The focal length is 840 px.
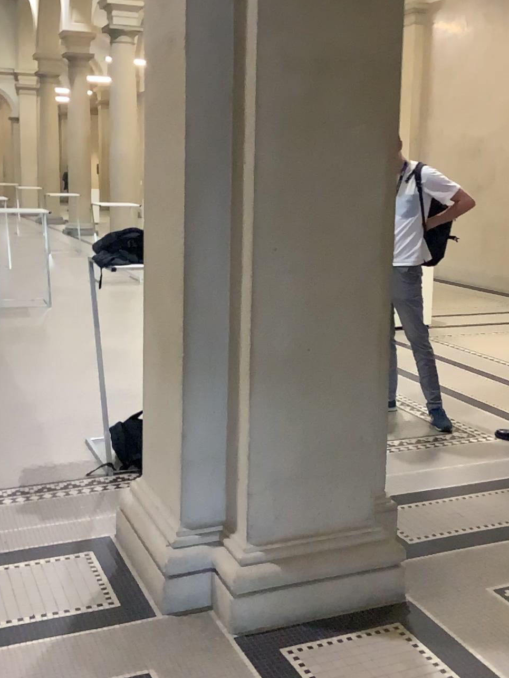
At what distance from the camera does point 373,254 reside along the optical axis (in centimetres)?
318

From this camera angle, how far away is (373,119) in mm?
3091

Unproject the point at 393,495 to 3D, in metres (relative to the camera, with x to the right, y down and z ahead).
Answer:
(0.68, 0.77, 4.22)

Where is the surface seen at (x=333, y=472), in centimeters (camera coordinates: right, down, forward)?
(29, 49, 317)

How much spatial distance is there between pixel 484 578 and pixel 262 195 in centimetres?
176

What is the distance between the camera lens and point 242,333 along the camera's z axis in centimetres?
297

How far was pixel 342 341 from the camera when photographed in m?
3.08

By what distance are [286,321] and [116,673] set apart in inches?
49.5

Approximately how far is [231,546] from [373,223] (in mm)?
1315

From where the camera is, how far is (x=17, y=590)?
3.25 meters

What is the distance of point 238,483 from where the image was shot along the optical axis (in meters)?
3.11

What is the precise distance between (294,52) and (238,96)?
0.24 meters

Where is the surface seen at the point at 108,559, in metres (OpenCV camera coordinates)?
(-0.60, 0.90, 3.53)

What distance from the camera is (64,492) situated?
4.20 meters

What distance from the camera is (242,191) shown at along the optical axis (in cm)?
289

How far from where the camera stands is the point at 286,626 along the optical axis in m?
3.04
